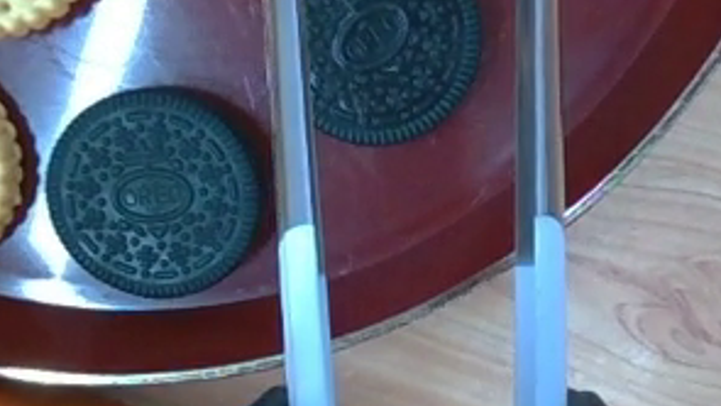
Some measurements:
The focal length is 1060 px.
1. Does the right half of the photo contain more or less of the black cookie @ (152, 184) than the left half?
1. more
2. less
2
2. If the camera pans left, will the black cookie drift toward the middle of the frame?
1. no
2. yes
2
